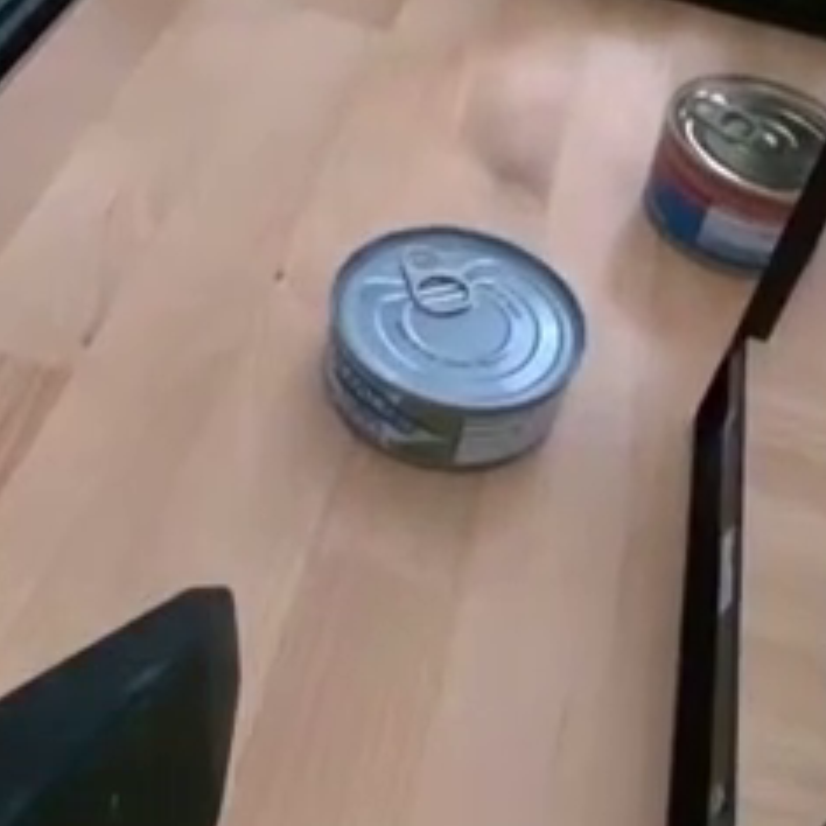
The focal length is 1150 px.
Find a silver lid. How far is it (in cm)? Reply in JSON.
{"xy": [456, 316], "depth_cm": 37.7}
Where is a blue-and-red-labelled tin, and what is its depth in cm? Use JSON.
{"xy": [747, 127], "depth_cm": 46.1}
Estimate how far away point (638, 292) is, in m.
0.449
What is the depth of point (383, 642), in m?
0.327
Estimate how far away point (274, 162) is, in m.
0.464
